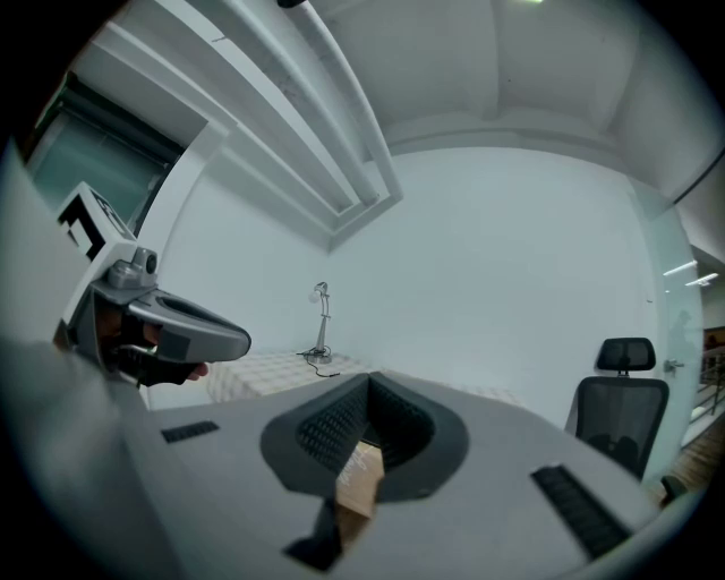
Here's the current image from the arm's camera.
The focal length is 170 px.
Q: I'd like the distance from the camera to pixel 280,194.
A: Approximately 87.2 cm.
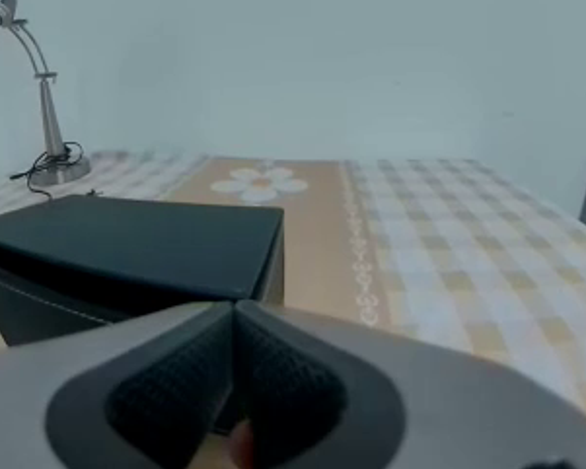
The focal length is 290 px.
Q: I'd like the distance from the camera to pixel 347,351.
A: Approximately 8.1 cm.
